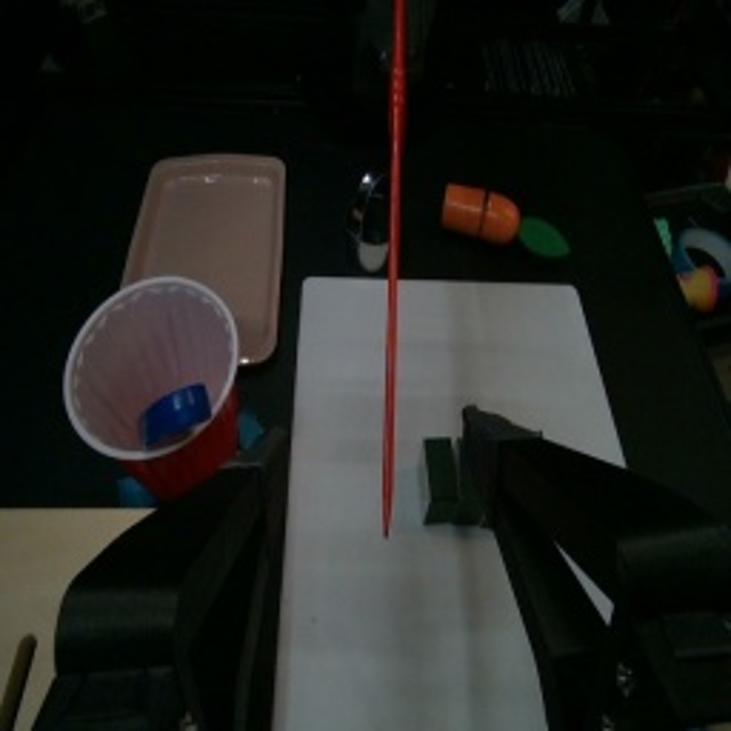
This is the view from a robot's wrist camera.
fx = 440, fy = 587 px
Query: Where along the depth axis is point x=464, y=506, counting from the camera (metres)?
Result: Roughly 0.342 metres from the viewpoint.
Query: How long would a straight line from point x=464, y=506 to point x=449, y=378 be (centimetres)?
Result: It's about 11.6 centimetres.
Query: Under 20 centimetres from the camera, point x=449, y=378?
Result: No
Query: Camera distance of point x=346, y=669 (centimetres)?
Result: Maybe 31.5 centimetres.
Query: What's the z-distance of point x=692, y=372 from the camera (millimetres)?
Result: That's 450 millimetres.
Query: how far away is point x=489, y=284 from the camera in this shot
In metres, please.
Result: Around 0.487 metres.
